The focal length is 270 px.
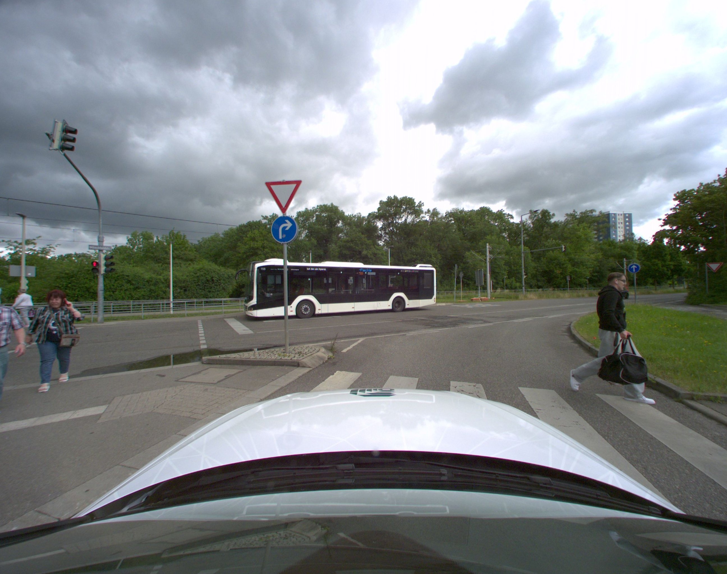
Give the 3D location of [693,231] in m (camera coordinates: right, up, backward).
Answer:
(33.97, 5.60, -28.45)

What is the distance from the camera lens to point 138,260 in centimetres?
4337

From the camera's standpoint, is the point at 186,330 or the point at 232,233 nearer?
the point at 186,330

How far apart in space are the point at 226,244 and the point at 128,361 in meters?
66.8

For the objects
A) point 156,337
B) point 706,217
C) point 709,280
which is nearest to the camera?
point 156,337

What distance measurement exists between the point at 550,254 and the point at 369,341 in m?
73.9

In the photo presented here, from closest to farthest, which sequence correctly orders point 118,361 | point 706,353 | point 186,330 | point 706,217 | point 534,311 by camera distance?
point 706,353, point 118,361, point 186,330, point 534,311, point 706,217

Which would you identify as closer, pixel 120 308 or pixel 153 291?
pixel 120 308

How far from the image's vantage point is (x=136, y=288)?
26.6 metres

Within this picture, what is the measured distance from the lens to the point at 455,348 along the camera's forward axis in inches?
267

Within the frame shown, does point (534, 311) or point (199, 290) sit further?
point (199, 290)

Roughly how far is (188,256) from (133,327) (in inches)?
1632

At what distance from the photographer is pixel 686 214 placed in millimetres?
25888

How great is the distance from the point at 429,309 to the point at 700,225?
3655 centimetres

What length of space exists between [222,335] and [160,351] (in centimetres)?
210

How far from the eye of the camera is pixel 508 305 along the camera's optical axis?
22.2 m

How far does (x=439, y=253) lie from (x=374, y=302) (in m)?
52.9

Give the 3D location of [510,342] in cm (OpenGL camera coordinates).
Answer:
(387, -155, -743)

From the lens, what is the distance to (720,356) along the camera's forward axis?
4933 mm

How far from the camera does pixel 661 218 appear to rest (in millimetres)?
32060

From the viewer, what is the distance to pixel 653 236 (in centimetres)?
2696

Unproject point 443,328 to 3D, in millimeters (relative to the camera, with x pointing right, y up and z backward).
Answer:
(2747, -1558, -9996)

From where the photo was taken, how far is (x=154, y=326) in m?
11.8
